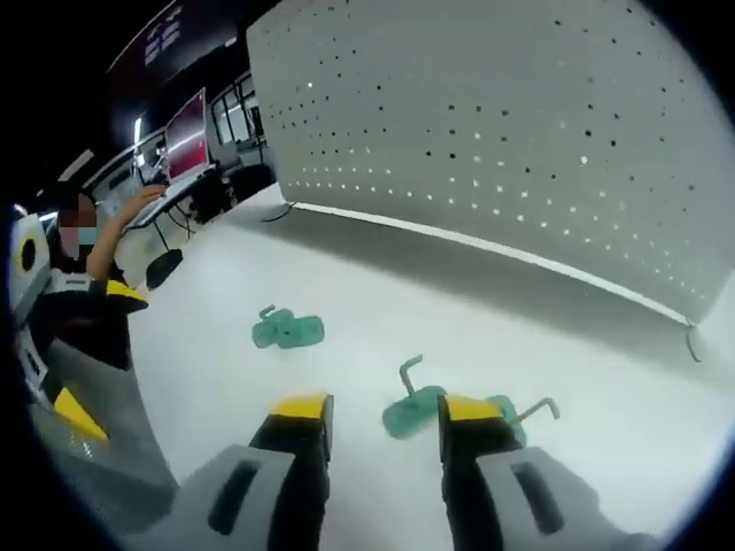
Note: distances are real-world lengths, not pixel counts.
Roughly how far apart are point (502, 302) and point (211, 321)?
0.30 m

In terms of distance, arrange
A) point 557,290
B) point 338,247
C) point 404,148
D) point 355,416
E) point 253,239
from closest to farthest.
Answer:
point 355,416
point 557,290
point 404,148
point 338,247
point 253,239

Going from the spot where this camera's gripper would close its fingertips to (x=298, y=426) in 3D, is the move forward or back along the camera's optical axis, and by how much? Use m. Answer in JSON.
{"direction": "back", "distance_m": 0.053}

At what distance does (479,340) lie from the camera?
176mm

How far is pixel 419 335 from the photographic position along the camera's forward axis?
0.19 metres

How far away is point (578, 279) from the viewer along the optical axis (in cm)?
20.4

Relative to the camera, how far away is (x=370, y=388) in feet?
0.52

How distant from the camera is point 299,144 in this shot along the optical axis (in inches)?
12.05

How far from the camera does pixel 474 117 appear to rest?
17.1 centimetres

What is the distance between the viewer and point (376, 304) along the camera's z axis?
0.714ft

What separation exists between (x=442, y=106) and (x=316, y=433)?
0.26m

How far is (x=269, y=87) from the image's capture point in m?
0.25

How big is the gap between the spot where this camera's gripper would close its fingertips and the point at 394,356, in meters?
0.05

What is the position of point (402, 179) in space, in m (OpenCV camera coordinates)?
(0.023, -0.118, 0.262)

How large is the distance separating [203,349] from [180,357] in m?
0.04

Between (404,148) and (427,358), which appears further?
(404,148)

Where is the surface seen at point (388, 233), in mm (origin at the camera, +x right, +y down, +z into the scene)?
(8, -61, 303)

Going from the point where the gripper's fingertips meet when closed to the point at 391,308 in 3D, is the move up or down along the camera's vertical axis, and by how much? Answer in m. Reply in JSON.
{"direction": "up", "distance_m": 0.032}

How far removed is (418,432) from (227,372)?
168 millimetres

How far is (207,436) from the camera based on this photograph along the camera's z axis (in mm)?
128

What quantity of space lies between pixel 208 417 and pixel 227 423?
2.5cm

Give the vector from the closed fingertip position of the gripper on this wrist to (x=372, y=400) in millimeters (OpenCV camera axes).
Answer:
(-18, 26, 25)

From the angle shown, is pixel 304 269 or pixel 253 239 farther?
pixel 253 239

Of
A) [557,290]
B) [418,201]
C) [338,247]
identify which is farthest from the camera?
[338,247]

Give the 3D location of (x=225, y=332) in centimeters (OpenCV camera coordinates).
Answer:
(-16.3, 5.3, 21.2)

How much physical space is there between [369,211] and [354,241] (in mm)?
55

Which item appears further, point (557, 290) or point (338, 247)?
point (338, 247)
